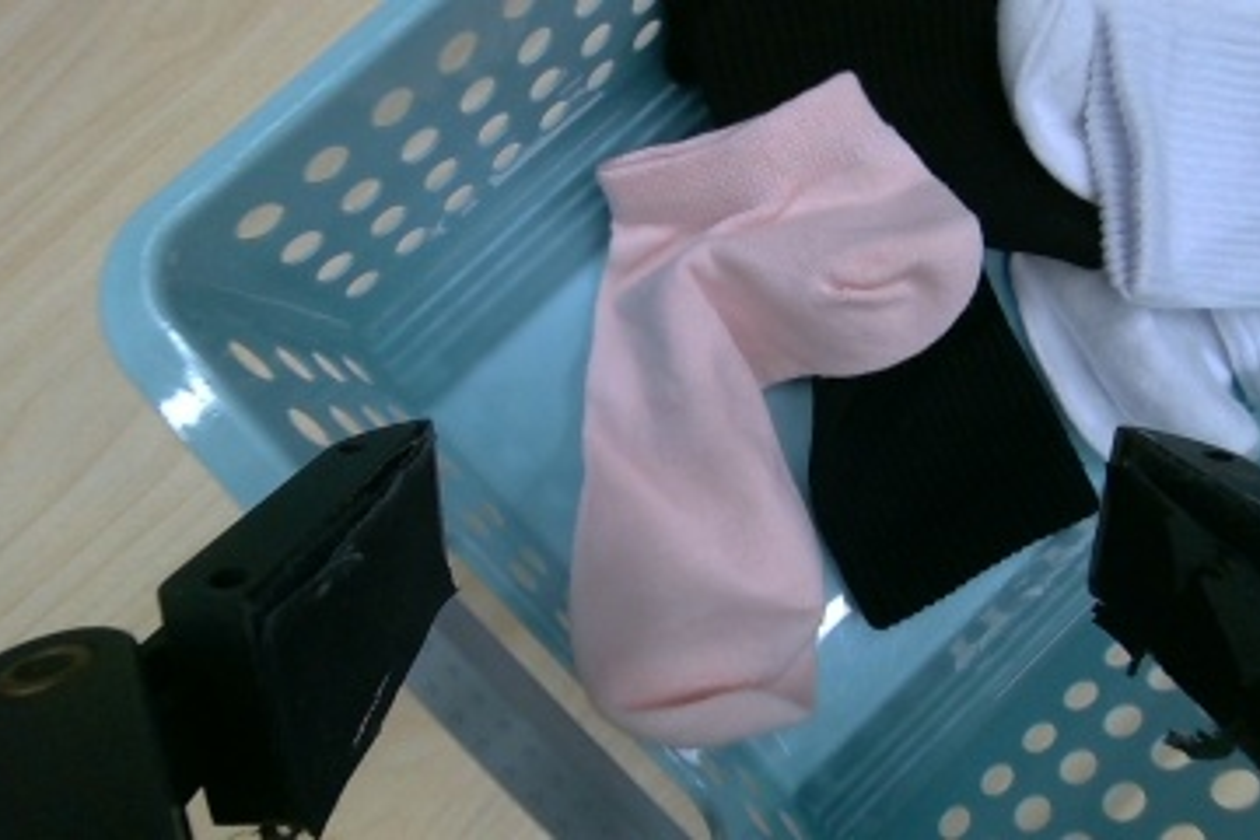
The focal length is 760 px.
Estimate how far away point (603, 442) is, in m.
0.191
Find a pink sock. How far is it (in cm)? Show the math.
Pixel: (764, 645)
Endpoints: (753, 732), (798, 96)
Span in the image = sqrt((798 - 753)^2 + (732 - 96)^2) = 638 px
Physical span: about 13.8 cm
Depth = focal length * physical span / span in the image = 760 * 13.8 / 638 = 16.4 cm
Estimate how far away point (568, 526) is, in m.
0.201
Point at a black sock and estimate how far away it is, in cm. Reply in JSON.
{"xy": [936, 474], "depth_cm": 20.1}
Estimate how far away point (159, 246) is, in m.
0.116
